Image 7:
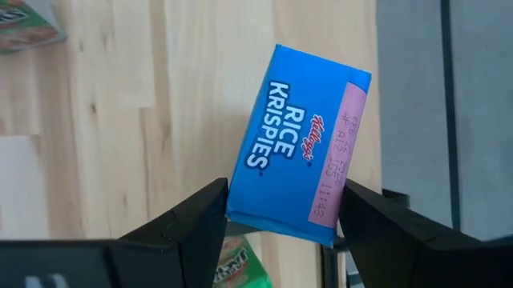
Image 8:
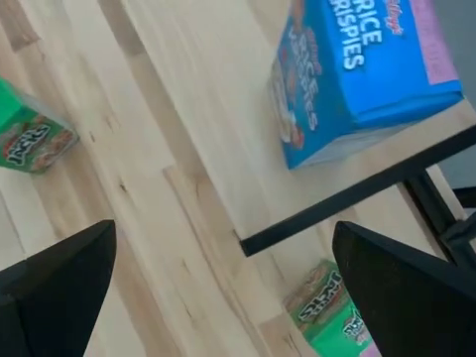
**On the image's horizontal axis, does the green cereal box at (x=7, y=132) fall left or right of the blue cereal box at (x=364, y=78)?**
left

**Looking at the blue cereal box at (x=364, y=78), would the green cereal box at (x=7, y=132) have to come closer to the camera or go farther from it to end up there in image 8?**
closer

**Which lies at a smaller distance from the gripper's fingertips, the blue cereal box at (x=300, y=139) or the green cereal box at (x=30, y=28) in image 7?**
the blue cereal box

